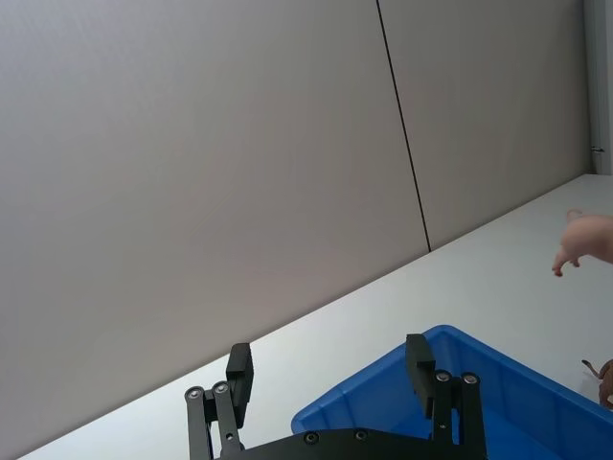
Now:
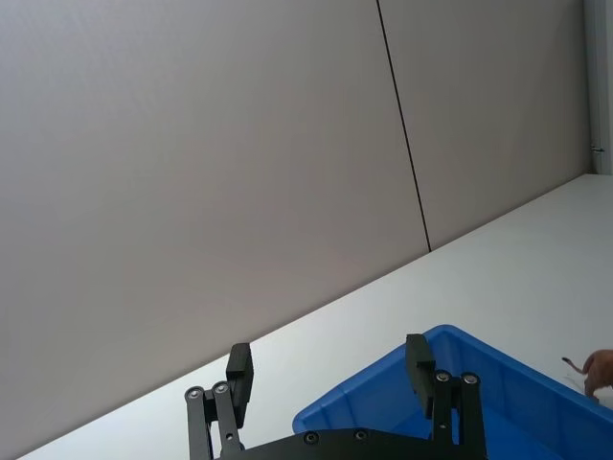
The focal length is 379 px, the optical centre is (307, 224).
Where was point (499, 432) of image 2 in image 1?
[498, 432]
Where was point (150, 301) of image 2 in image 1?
[150, 301]
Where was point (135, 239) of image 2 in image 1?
[135, 239]
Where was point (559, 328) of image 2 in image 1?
[559, 328]
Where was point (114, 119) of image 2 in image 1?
[114, 119]
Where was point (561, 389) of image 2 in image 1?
[560, 389]
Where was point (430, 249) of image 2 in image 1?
[430, 249]
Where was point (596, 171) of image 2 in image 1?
[596, 171]
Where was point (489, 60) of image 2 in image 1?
[489, 61]
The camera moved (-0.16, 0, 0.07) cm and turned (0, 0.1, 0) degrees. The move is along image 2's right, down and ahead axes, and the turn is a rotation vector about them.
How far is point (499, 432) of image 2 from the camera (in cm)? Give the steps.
Match in image 1: (498, 432)
Lens distortion: small
Corrected for the turn = (498, 432) rotated by (0, -0.1, 0) degrees = (497, 432)
Parallax in x = 497 - 499 = -2 px, too small to triangulate
Depth by eye ≈ 31.6 cm
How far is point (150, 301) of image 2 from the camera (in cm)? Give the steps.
Match in image 1: (150, 301)
Lens distortion: small
Corrected for the turn = (150, 301) rotated by (0, -0.1, 0) degrees = (149, 301)
Parallax in x = 149 - 150 = -1 px, too small to triangulate
Depth by eye ≈ 50.5 cm
